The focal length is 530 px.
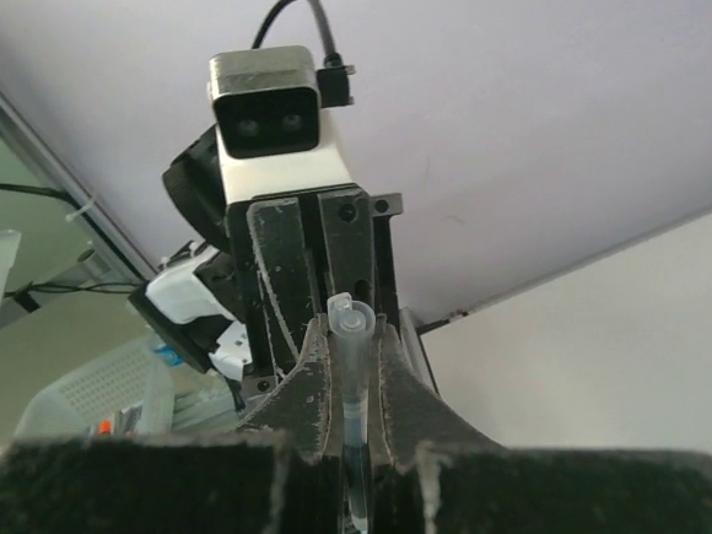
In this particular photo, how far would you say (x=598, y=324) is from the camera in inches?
26.17

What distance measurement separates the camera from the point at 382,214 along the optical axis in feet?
0.784

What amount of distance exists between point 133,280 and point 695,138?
31.37 inches

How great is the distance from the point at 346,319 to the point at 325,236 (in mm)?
95

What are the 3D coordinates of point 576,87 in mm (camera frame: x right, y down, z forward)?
(281, -228, 668)

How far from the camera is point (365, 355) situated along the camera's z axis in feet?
0.372

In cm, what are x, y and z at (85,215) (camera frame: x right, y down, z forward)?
(-33.4, -6.4, 65.6)

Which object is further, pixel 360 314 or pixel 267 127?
pixel 267 127

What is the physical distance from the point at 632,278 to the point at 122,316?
722mm

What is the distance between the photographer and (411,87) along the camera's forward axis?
648 mm

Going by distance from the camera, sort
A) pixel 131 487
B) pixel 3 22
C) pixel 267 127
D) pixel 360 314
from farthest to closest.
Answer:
pixel 3 22
pixel 267 127
pixel 360 314
pixel 131 487

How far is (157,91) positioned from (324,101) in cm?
45.6

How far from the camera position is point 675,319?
0.623m

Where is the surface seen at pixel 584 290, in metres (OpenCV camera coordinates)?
(0.313, 0.032, 0.716)

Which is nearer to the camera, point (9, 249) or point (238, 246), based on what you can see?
point (238, 246)

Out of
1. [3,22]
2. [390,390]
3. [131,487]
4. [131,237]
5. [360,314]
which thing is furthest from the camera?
[131,237]

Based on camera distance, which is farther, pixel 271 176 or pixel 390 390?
pixel 271 176

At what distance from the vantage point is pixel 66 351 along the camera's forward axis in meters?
0.844

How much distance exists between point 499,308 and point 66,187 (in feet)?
1.922

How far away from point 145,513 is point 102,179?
70.2 centimetres

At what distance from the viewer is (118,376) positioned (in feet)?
2.904

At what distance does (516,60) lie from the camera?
0.642 metres

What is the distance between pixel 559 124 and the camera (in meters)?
0.694
